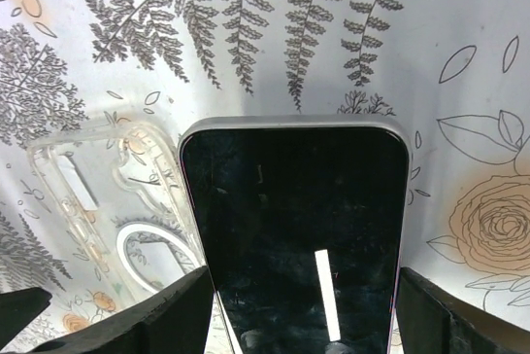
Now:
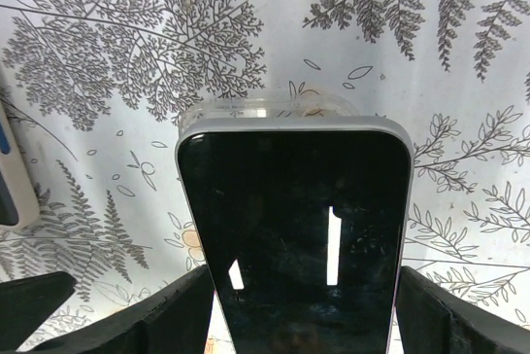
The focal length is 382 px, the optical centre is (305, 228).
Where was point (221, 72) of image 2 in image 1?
[54, 108]
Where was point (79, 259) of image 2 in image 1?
[23, 271]
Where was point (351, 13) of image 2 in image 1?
[124, 45]
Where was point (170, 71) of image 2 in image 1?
[20, 111]
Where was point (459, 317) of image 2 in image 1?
on the gripper
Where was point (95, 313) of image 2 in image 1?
[52, 317]
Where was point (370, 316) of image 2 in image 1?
moved
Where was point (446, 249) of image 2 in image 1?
hidden
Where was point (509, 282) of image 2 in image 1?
hidden
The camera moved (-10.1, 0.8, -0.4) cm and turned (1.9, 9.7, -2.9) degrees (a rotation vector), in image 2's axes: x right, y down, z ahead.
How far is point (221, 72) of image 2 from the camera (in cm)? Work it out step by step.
Same point in image 1: (54, 108)
Lens distortion: small
Without the rotation = (54, 108) rotated by (-1.9, -9.7, 2.9) degrees = (-40, 90)
Parallax in x = -40 - 221 = -261 px
Pixels from centre = -40 - 305 = -345 px
Depth = (focal length · move right - pixels from centre · move ahead) / parallax = (382 · (-10.1) - (-345) · (-0.4)) / (-261) = (-3858.2 - 138) / (-261) = -3996.2 / (-261) = 15.3 cm
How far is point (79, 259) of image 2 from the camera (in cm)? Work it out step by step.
Same point in image 1: (23, 271)
Lens distortion: small
Without the rotation = (23, 271) rotated by (-1.9, -9.7, 2.9) degrees = (-97, 273)
Parallax in x = -97 - 79 = -176 px
Pixels from centre = -97 - 305 = -402 px
Depth = (focal length · move right - pixels from centre · move ahead) / parallax = (382 · (-10.1) - (-402) · (-0.4)) / (-176) = (-3858.2 - 160.8) / (-176) = -4019 / (-176) = 22.8 cm
